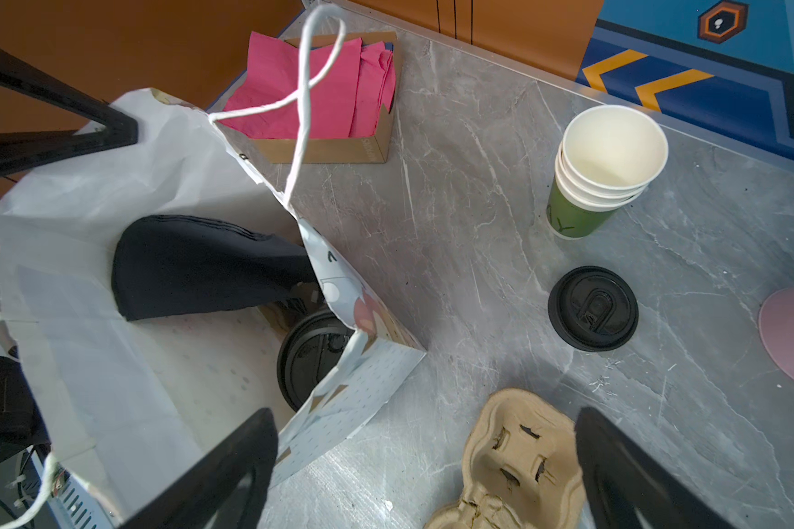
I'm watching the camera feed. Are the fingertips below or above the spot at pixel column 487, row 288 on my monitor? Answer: Below
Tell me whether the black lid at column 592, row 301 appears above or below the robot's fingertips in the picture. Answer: Above
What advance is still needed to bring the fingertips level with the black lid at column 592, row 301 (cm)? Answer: 21.9 centimeters
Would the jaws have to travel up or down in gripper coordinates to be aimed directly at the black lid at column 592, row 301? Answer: Down
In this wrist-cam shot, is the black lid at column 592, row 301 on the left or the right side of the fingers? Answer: Right
